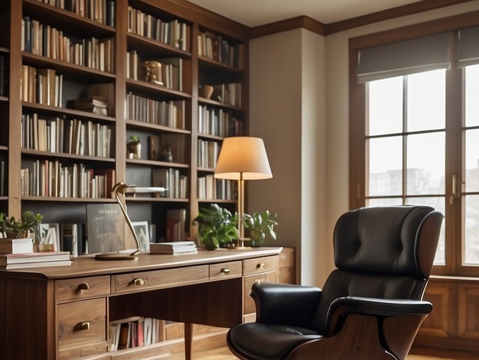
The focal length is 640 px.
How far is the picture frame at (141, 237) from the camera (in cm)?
438.3
